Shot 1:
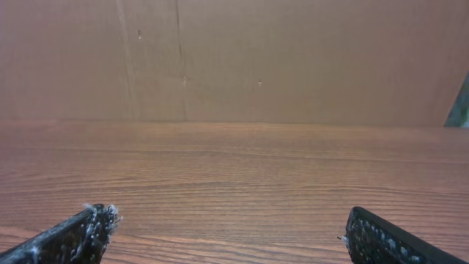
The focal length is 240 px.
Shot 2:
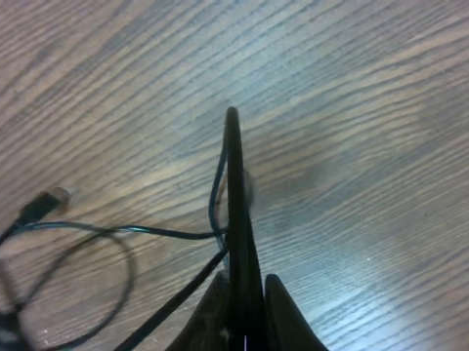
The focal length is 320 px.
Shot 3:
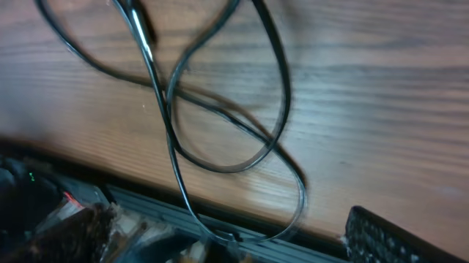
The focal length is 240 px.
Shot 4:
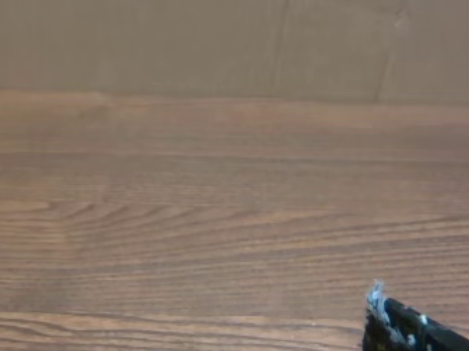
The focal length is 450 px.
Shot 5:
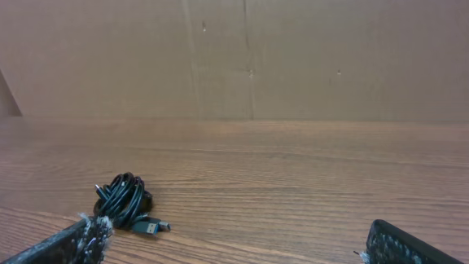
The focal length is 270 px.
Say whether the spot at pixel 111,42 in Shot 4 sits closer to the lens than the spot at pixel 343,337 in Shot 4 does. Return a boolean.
false

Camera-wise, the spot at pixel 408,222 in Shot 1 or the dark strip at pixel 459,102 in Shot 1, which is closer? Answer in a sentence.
The spot at pixel 408,222 in Shot 1 is closest.

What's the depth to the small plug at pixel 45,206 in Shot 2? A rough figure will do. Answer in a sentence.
It's 0.27 meters away.

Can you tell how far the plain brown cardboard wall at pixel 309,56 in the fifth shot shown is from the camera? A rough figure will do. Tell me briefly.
Roughly 0.56 meters.

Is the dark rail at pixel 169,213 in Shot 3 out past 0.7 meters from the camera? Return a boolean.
false

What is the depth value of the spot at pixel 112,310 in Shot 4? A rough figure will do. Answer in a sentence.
The spot at pixel 112,310 in Shot 4 sits about 0.30 meters away.

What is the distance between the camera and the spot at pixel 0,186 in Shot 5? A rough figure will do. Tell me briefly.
About 0.50 meters from the camera.

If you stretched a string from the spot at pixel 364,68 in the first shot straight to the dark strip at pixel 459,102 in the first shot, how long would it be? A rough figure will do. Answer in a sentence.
I get 0.26 meters.

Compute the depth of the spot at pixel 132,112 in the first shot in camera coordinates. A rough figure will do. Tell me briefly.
Looks like 0.66 meters.

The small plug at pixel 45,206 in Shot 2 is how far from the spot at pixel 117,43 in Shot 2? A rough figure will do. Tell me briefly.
About 0.14 meters apart.

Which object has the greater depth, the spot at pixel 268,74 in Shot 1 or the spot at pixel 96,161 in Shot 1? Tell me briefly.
The spot at pixel 268,74 in Shot 1, by depth.

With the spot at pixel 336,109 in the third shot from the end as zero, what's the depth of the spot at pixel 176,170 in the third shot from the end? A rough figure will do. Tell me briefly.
Roughly 0.10 meters farther from the camera.

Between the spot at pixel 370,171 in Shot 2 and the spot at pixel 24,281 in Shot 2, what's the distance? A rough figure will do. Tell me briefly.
Around 0.30 meters.

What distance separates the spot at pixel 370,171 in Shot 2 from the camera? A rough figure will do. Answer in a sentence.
The camera is 0.24 meters from the spot at pixel 370,171 in Shot 2.

